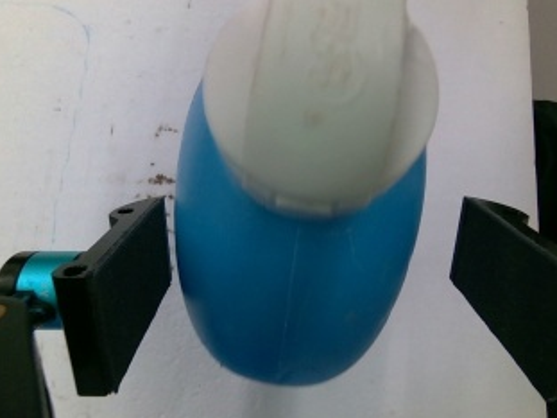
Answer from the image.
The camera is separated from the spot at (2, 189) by 236 millimetres.
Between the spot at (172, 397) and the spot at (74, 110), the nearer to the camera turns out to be the spot at (172, 397).
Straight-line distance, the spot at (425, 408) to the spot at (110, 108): 263 millimetres.
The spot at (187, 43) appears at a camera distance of 260 millimetres.
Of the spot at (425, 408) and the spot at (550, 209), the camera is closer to the spot at (425, 408).
